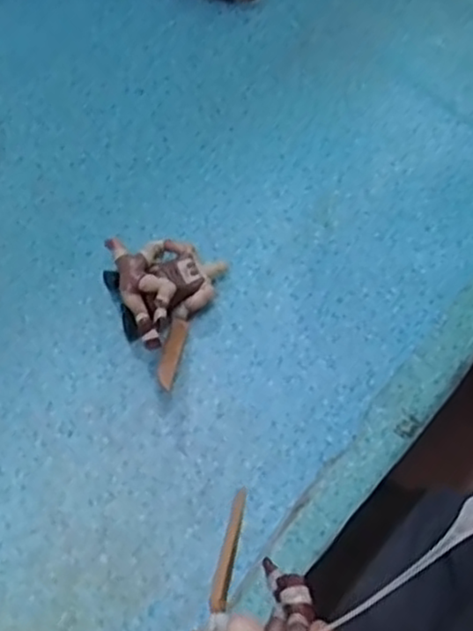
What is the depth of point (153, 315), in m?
0.33
